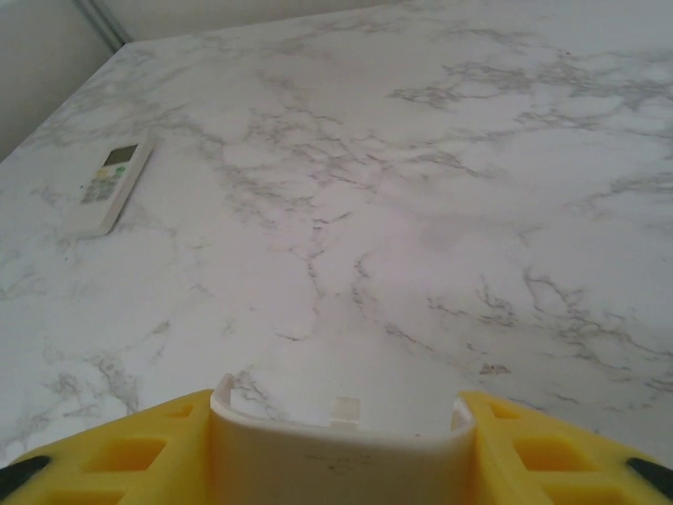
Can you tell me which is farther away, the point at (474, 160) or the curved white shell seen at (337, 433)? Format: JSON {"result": "point at (474, 160)"}
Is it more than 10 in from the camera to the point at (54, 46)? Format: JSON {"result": true}
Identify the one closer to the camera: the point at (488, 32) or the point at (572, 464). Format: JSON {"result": "point at (572, 464)"}
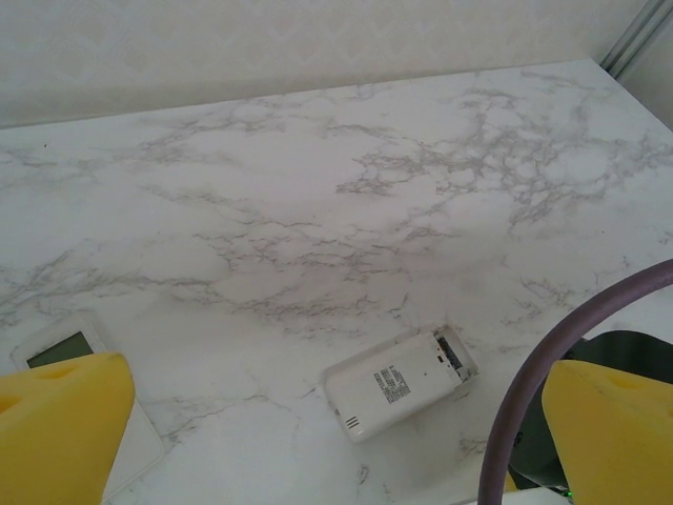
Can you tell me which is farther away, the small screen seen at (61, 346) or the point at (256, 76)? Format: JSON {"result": "point at (256, 76)"}
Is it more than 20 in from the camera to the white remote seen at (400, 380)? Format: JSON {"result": false}
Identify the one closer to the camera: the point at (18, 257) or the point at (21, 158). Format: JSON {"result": "point at (18, 257)"}
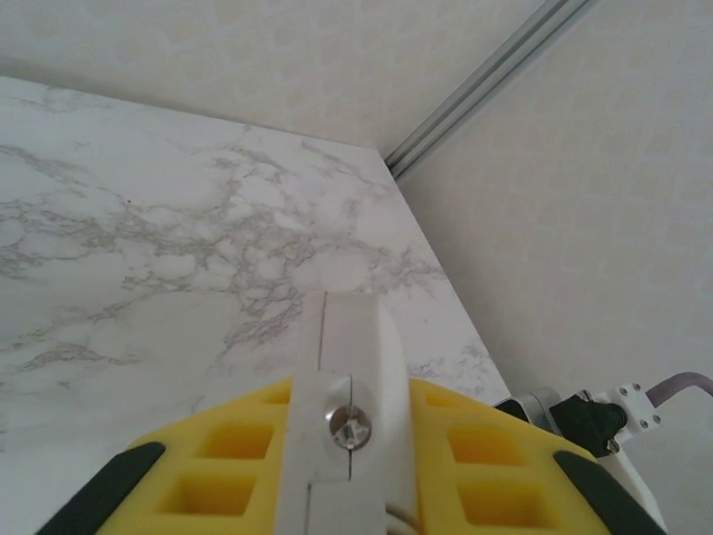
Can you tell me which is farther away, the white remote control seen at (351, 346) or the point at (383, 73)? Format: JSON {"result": "point at (383, 73)"}
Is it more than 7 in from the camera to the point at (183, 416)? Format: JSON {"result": true}
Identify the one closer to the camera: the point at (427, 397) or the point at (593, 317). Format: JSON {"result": "point at (427, 397)"}
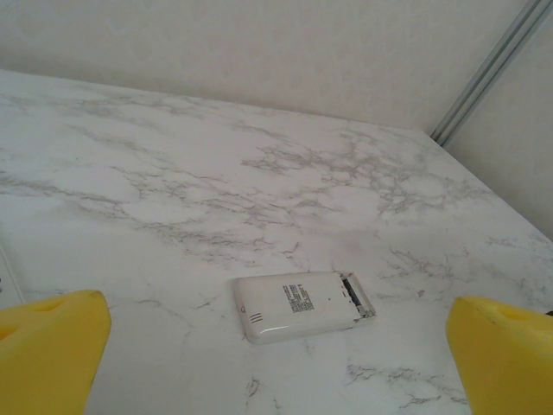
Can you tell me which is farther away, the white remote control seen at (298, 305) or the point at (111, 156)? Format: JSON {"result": "point at (111, 156)"}
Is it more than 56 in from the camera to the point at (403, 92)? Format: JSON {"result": false}
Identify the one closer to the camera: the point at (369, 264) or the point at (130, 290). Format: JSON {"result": "point at (130, 290)"}
